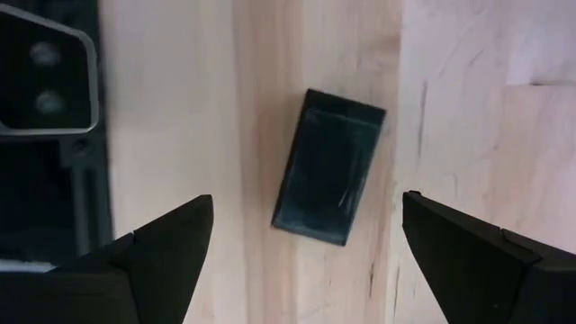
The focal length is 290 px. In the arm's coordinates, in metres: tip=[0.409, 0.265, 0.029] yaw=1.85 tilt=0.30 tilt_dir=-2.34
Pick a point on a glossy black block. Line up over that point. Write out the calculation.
Glossy black block: at (328, 166)
Spot straight below the gripper: (317, 199)
Error right in the picture: about 0.004 m
Error up in the picture: about 0.014 m
Picture right, in the arm's axes = (cos(yaw), sin(yaw)) = (cos(1.85), sin(1.85)) = (-0.276, 0.961)
Picture up, in the arm's axes = (-sin(yaw), cos(yaw)) = (-0.961, -0.276)
Move = error right * picture right + error up * picture up = 0.004 * (-0.276, 0.961) + 0.014 * (-0.961, -0.276) = (-0.015, 0.000) m
New position = tip + move = (0.409, 0.265) + (-0.015, 0.000) = (0.394, 0.265) m
Distance to move = sqrt((-0.015)^2 + 0.000^2) = 0.015 m
Lined up to begin with (within 0.02 m)? 0.015 < 0.02, so yes
